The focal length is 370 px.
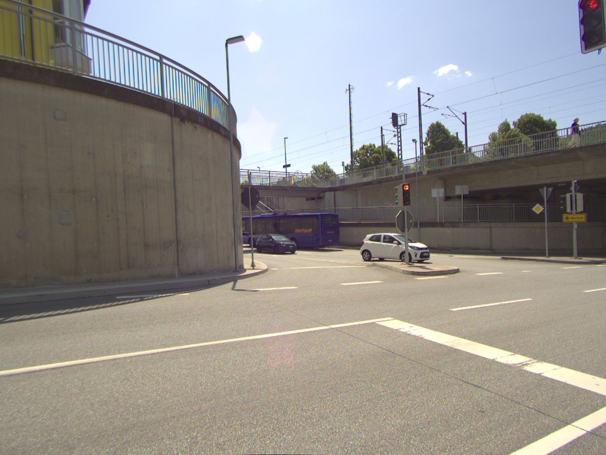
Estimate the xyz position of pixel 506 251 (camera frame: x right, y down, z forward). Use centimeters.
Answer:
(1359, 152, 2580)

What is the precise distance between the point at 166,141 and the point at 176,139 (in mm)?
409

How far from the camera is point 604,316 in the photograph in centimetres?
702

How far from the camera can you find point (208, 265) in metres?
12.4

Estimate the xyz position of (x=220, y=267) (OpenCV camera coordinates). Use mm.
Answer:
(-2953, 1368, 13128)

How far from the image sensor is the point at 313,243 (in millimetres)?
31205

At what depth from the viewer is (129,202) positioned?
9.45 meters

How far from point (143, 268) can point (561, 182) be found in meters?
33.4

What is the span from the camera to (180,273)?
10876 mm

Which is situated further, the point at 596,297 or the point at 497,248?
the point at 497,248

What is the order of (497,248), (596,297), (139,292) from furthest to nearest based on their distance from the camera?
(497,248)
(596,297)
(139,292)

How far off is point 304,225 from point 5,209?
24.9 metres

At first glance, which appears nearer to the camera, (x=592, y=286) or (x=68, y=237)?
(x=68, y=237)

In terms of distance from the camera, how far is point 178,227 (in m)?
10.9

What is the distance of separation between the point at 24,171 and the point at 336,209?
32098 millimetres

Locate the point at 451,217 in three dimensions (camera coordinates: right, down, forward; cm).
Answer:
(1128, -73, 2909)

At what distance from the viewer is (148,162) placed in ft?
32.7

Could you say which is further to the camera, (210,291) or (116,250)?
(116,250)

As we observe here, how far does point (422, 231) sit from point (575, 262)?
12.5 meters

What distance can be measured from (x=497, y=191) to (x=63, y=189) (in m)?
34.5

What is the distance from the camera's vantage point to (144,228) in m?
9.80

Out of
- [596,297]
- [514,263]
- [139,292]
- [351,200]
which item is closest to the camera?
[139,292]

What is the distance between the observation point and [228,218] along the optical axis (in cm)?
1405
